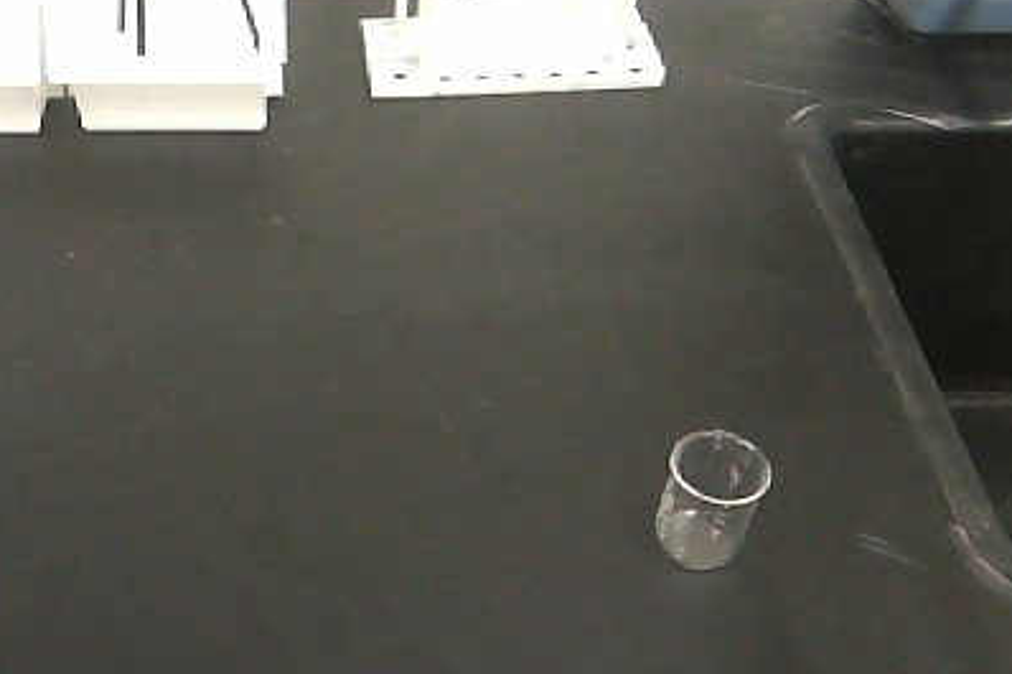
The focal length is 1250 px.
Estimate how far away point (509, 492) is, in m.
0.679
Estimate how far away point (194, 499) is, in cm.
67.2
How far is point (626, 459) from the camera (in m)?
0.691
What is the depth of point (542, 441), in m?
0.703
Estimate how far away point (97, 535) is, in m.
0.660
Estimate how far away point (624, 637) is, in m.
0.616
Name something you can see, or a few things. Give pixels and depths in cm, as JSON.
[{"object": "small clear glass beaker", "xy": [713, 487], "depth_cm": 63.4}]
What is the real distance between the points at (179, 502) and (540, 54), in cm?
48.5
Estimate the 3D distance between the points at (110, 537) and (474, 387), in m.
0.227
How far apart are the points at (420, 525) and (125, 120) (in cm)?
40.6
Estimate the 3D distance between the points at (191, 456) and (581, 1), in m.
0.480
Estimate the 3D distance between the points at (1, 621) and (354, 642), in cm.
17.5
